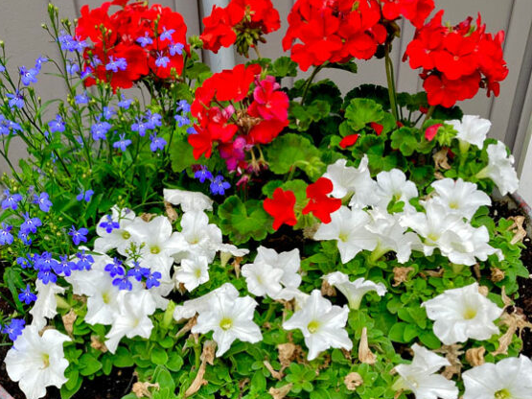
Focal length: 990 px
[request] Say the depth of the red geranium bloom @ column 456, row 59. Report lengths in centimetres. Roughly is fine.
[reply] The camera is 104 cm from the red geranium bloom @ column 456, row 59.
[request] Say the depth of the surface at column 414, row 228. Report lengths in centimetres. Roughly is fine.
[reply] The camera is 102 cm from the surface at column 414, row 228.
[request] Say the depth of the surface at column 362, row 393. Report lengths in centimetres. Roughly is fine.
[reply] The camera is 96 cm from the surface at column 362, row 393.
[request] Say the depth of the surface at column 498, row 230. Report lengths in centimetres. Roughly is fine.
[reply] The camera is 109 cm from the surface at column 498, row 230.
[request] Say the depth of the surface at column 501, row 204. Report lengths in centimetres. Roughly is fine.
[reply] The camera is 122 cm from the surface at column 501, row 204.
